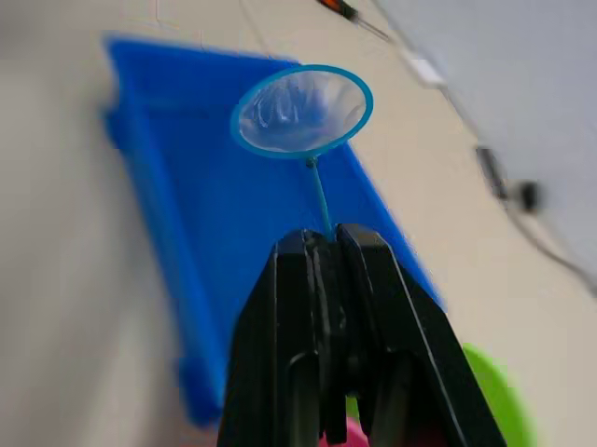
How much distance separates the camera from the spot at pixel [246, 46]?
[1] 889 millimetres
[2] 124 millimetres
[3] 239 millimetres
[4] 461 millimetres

[4]

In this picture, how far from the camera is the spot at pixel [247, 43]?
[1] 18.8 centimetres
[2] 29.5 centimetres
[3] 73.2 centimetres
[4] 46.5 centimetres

[4]

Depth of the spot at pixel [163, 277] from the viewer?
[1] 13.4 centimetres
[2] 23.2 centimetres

[2]

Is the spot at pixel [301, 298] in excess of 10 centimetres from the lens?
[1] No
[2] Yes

[1]

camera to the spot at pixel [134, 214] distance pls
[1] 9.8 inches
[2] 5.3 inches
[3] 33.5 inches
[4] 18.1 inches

[1]

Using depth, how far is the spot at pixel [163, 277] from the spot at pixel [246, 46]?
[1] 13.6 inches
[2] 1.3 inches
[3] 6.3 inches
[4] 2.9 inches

[1]

